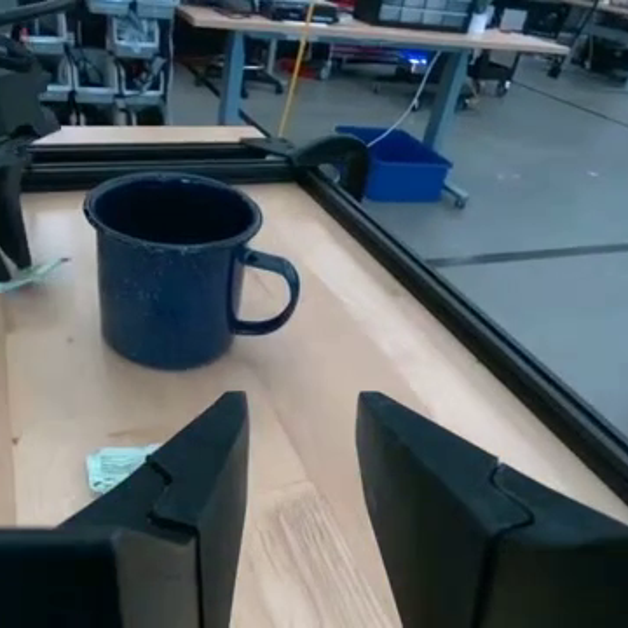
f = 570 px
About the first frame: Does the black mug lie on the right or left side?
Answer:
Left
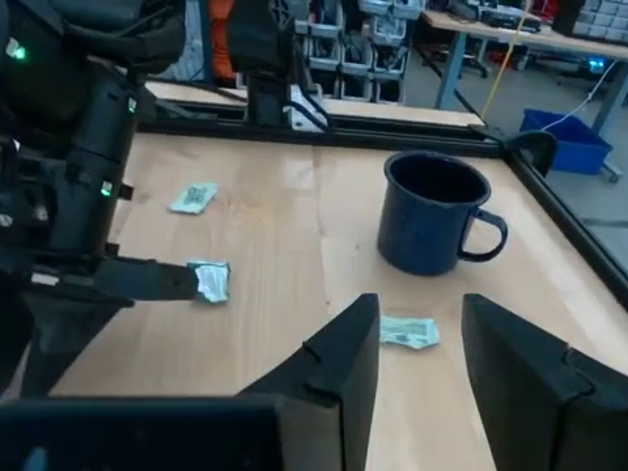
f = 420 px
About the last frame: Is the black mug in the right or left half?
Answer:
Right
